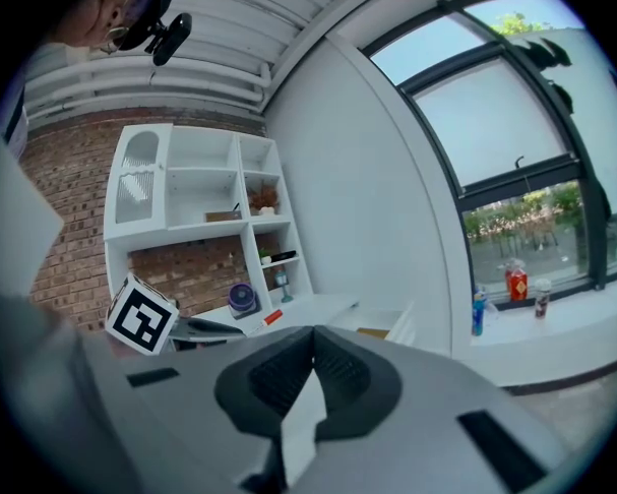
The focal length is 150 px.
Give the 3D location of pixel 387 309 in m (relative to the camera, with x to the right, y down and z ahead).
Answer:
(0.317, 0.252, 0.545)

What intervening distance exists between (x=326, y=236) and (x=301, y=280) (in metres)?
0.322

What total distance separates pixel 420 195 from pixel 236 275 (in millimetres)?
1138

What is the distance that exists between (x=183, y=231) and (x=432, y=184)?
3.684ft

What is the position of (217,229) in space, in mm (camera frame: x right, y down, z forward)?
(-481, -94, 742)

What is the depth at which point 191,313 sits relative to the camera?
29.51 inches

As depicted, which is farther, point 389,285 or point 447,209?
point 389,285

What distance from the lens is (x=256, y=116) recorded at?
135.1cm

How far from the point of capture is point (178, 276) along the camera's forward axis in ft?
2.458

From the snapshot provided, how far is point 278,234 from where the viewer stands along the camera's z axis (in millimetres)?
1083

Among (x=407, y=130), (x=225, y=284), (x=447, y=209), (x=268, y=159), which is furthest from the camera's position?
(x=268, y=159)

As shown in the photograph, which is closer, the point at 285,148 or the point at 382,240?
the point at 382,240

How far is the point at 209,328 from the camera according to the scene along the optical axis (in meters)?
0.216

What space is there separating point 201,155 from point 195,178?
0.317 metres

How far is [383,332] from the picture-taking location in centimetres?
48.9

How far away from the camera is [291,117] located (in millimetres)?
1021

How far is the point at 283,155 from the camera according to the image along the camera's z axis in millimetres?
1148

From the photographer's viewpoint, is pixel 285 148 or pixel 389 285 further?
pixel 285 148

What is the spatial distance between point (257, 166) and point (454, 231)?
4.442 feet

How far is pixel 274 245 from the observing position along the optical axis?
112.0cm

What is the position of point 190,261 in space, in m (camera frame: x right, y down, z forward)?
(-0.722, 0.088, 0.812)

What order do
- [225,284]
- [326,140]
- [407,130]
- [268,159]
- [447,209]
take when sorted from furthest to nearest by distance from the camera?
[268,159] > [225,284] > [326,140] > [407,130] > [447,209]

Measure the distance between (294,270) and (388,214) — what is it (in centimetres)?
66.3
